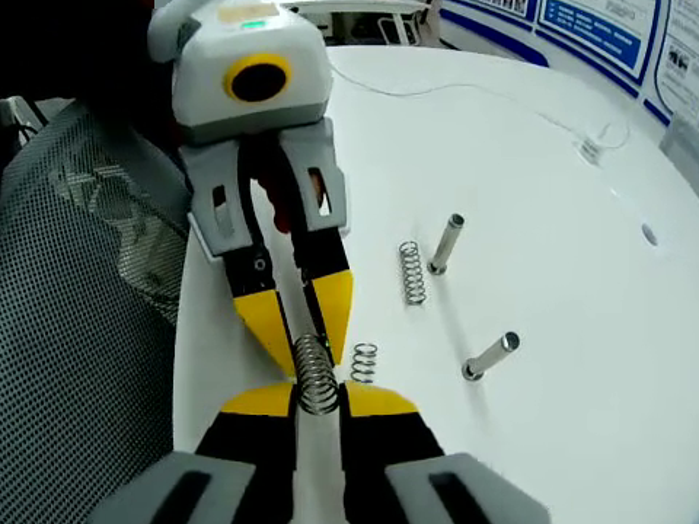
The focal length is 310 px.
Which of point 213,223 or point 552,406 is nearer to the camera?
point 213,223

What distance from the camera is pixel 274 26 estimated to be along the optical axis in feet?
0.29

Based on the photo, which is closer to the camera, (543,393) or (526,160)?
(543,393)

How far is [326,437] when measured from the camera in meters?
0.17

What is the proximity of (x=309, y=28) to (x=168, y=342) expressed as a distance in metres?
0.26

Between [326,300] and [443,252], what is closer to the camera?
[326,300]

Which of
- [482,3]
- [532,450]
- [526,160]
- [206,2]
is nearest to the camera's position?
[206,2]

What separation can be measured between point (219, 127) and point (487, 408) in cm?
23.6

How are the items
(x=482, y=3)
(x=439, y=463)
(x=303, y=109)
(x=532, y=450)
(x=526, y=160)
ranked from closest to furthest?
(x=439, y=463) → (x=303, y=109) → (x=532, y=450) → (x=526, y=160) → (x=482, y=3)

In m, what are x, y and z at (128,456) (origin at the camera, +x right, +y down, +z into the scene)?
(-0.152, 0.146, 0.145)

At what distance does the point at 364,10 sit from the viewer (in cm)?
151.8

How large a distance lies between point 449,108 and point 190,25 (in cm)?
43.3

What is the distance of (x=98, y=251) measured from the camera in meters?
0.19

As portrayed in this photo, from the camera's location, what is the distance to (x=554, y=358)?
0.660ft

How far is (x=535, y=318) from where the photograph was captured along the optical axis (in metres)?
0.22

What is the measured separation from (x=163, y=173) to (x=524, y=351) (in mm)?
368

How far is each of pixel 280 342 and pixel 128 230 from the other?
19.7cm

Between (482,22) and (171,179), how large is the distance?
3.62 meters

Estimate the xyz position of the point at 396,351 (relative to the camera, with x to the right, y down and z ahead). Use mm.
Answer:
(34, 63, 207)

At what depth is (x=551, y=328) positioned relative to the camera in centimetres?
21.7

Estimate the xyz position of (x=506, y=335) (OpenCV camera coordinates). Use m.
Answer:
(0.088, 0.042, 0.154)

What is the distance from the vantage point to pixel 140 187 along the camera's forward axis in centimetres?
24.1

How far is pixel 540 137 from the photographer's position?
1.324 feet
